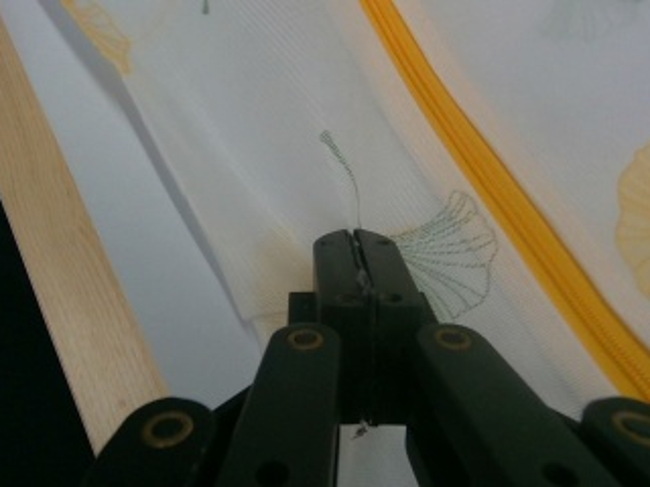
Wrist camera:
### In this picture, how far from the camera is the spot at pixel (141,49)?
0.152m

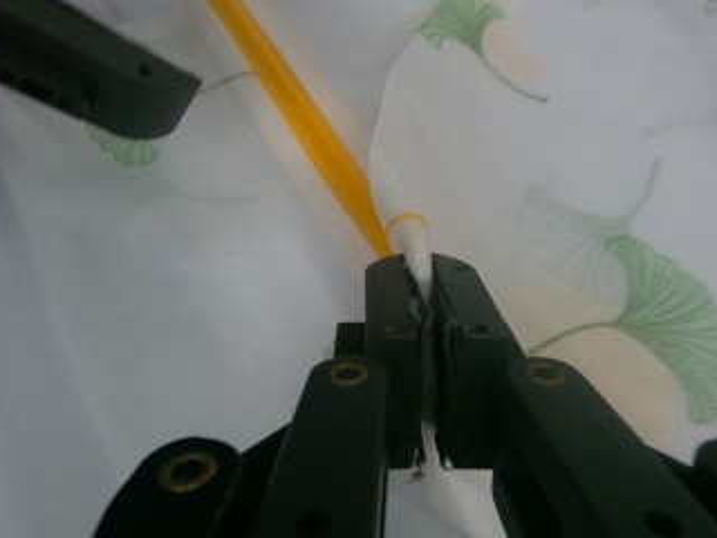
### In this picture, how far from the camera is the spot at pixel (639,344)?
0.132m

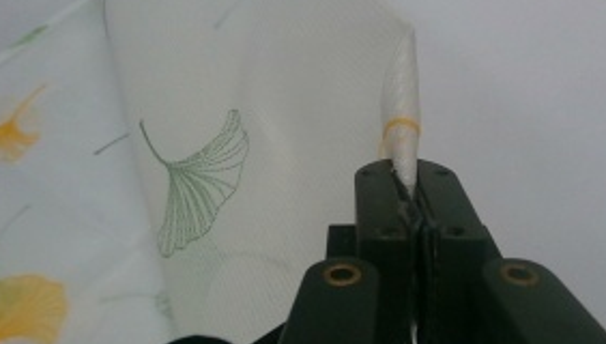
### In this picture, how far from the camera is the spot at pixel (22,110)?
0.301m

